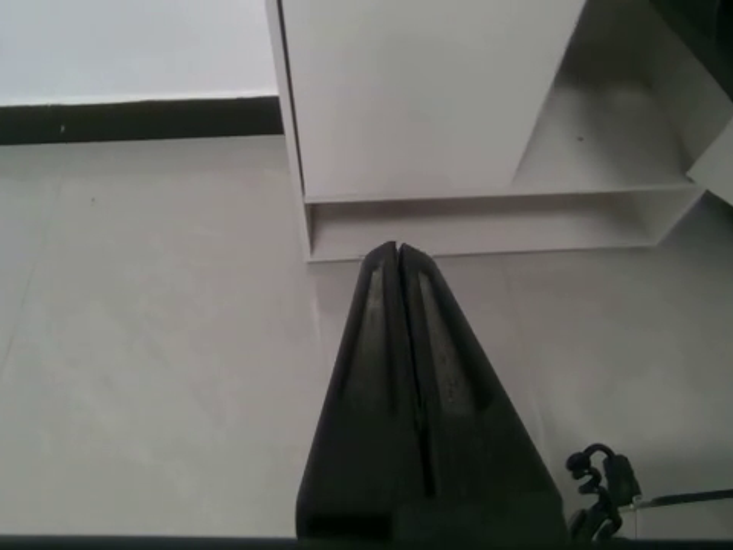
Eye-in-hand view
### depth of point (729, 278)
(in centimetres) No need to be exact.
65 cm.

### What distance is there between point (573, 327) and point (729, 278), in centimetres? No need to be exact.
23 cm.

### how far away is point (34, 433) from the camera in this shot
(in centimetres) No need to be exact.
51 cm.

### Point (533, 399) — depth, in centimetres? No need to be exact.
55 cm.

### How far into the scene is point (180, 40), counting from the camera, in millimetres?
618 mm.

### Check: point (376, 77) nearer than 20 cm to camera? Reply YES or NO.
NO.

